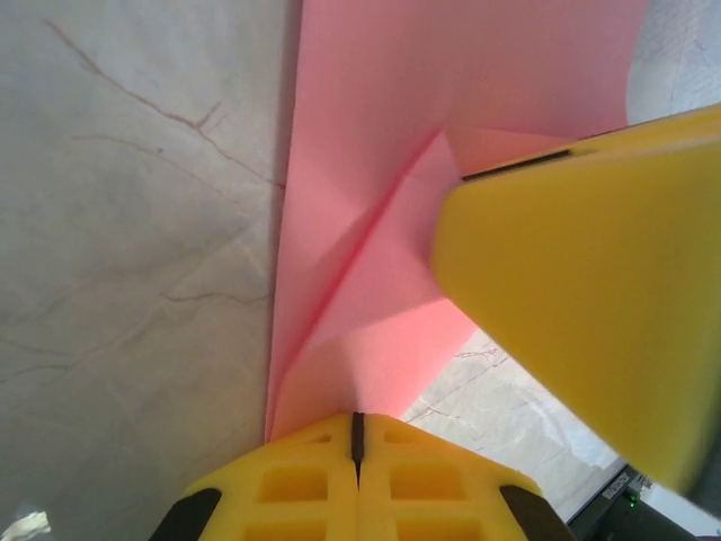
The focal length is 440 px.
Between the spot at (x=318, y=271) and the spot at (x=666, y=229), the one lying at greater depth is the spot at (x=318, y=271).
In camera coordinates, the spot at (x=251, y=251) has a depth of 6.3 centimeters.
The range from the camera to the pale marbled counter at (x=136, y=283) is 5.4 centimeters.
The distance between the camera and the spot at (x=541, y=224) comes out to 5.3 centimeters.
The distance from the camera to the spot at (x=248, y=460) minus the distance to the spot at (x=594, y=239) comes out to 2.4 centimeters.
The distance of the pale marbled counter at (x=136, y=283) from the spot at (x=541, y=224) is about 5.0 centimeters.
